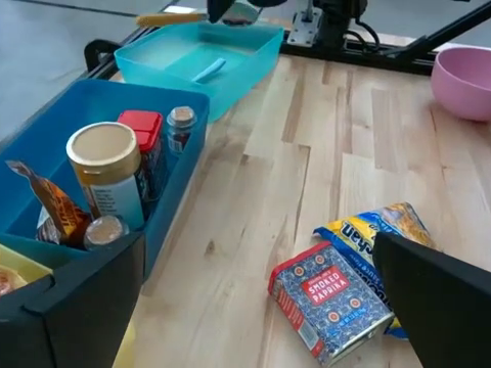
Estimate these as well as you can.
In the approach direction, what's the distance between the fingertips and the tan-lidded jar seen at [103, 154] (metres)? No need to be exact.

Counting only the direction the gripper points, the tan-lidded jar seen at [103, 154] is ahead of the jaw tips by 0.18 metres.

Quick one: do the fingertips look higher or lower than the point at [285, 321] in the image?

In the image, the fingertips appear higher than the point at [285, 321].

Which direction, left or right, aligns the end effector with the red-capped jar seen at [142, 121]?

The lateral correction needed for the red-capped jar seen at [142, 121] is to the left.

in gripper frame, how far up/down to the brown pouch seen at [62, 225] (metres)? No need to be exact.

The up/down offset of the brown pouch seen at [62, 225] from the tool axis, in the end effector's frame, is 0.07 metres down.

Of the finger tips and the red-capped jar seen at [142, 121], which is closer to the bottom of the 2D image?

The finger tips are closer to the bottom edge than the red-capped jar seen at [142, 121].

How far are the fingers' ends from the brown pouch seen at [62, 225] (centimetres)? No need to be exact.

The Euclidean distance from the gripper fingertips to the brown pouch seen at [62, 225] is 22 centimetres.

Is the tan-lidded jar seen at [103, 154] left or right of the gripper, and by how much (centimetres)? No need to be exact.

The lateral offset of the tan-lidded jar seen at [103, 154] from the gripper fingertips is 12 centimetres left.

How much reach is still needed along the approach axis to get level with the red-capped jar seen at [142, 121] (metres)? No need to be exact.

The axial distance from the jaws to the red-capped jar seen at [142, 121] is 0.26 metres.

